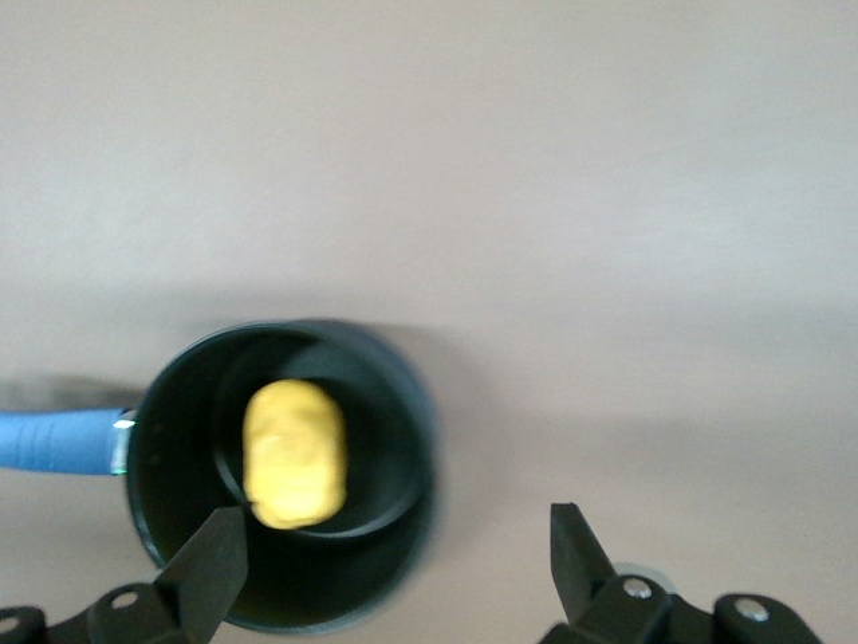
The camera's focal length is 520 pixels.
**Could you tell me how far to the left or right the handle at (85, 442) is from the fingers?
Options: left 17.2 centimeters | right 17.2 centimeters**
left 17.2 centimeters

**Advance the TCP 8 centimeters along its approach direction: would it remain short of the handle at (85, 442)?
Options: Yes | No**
Yes

